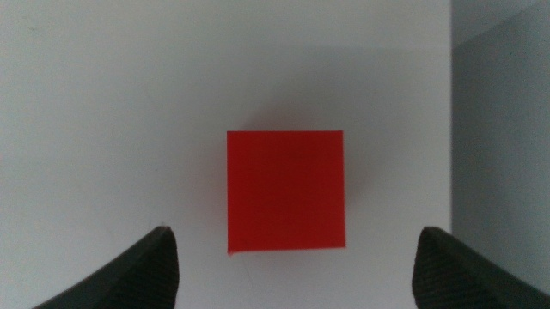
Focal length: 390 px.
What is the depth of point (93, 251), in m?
0.20
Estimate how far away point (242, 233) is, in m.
0.15
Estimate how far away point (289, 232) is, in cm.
15.2
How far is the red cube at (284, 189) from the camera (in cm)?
15.3
